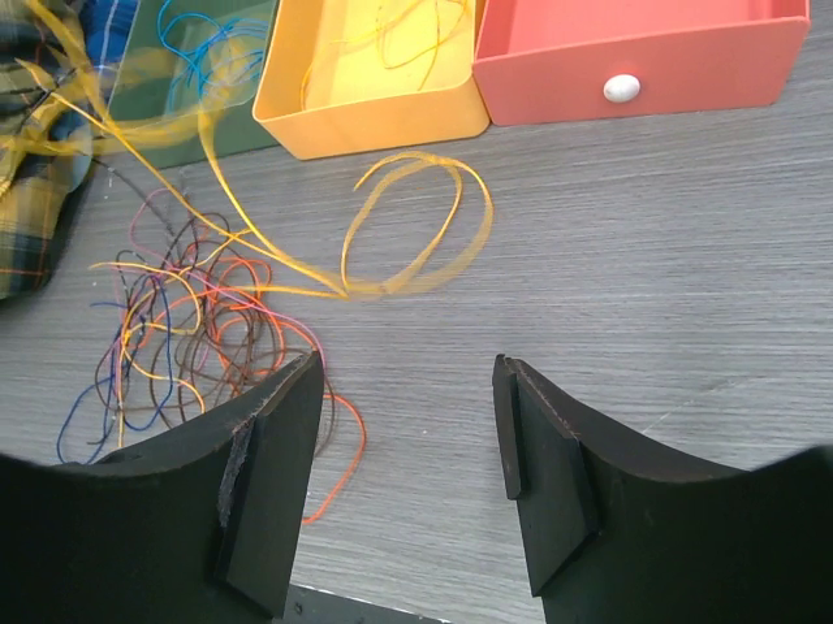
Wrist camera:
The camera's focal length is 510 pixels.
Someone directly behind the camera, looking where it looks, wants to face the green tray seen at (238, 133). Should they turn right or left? left
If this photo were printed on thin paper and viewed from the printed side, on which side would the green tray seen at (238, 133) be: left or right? left
